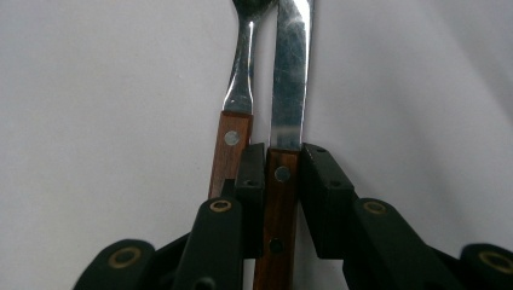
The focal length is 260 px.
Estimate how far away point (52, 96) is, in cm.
11.7
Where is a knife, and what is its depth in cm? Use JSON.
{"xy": [275, 264], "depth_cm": 8.5}
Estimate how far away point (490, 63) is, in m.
0.105
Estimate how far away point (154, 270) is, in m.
0.055
